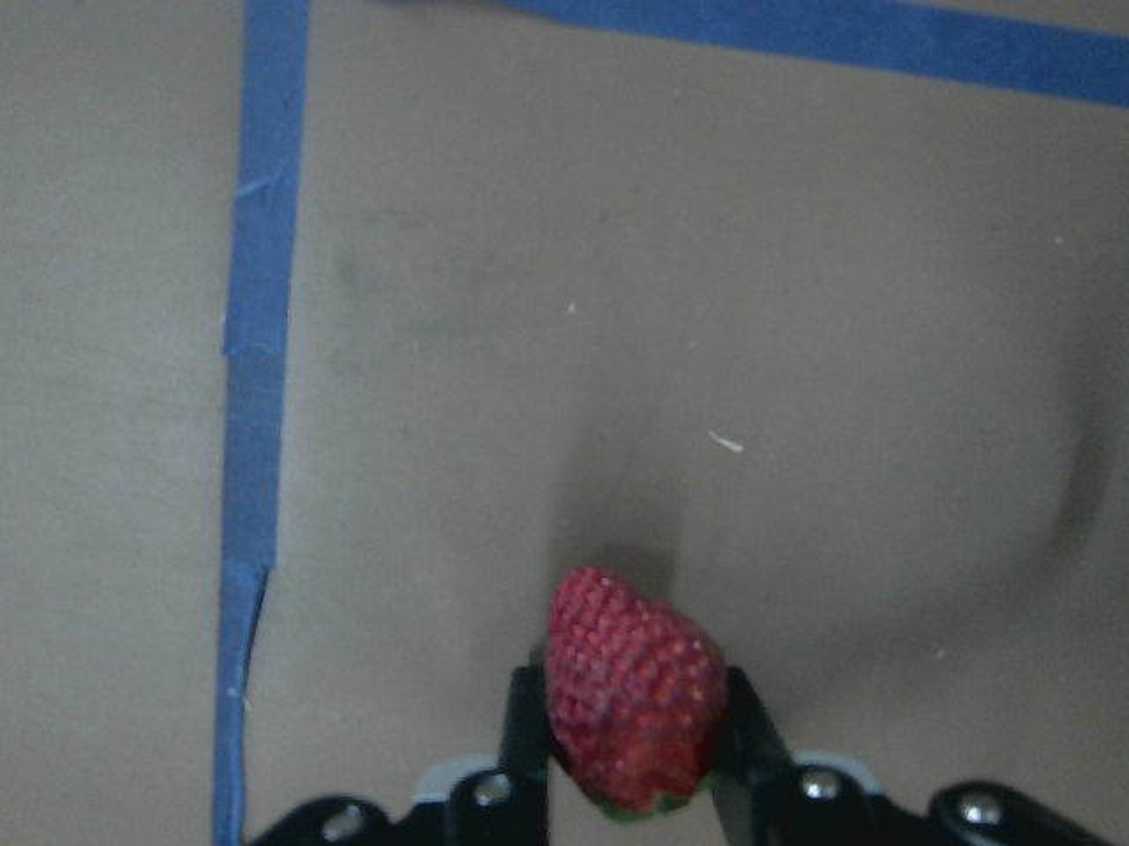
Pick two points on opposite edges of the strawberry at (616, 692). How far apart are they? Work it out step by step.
True span ≈ 2.9 cm
Endpoints: (547, 692), (725, 692)
Span in the image = 725 − 547 = 178 px
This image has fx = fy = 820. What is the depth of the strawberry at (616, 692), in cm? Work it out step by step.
Distance = focal length × true span ÷ span in the image = 820 × 2.9 ÷ 178 = 13.4 cm
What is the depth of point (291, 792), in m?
0.17
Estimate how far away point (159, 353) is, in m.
0.15
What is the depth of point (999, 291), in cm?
13.9
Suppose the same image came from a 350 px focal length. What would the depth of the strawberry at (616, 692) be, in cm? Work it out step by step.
Distance = focal length × true span ÷ span in the image = 350 × 2.9 ÷ 178 = 5.7 cm
